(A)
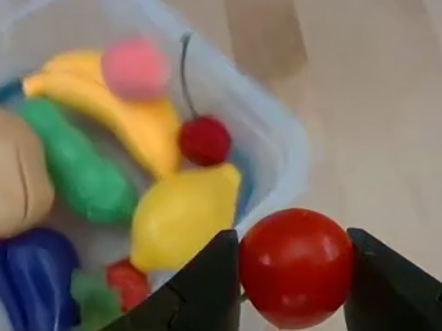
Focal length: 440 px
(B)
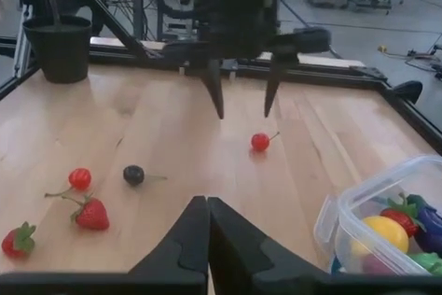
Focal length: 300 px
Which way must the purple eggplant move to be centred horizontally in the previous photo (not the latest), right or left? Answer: right
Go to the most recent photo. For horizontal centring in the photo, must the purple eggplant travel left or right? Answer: left
